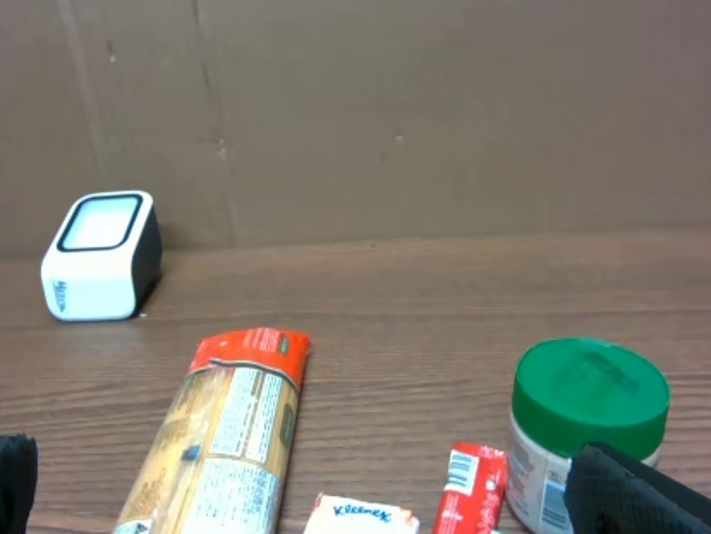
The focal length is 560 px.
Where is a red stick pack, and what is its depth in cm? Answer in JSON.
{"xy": [467, 517], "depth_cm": 28.3}
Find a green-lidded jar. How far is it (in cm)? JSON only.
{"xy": [589, 394], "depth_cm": 25.0}
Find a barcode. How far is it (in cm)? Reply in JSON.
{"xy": [464, 462], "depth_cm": 31.4}
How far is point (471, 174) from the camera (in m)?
0.590
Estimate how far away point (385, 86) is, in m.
0.562
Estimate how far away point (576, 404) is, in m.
0.245
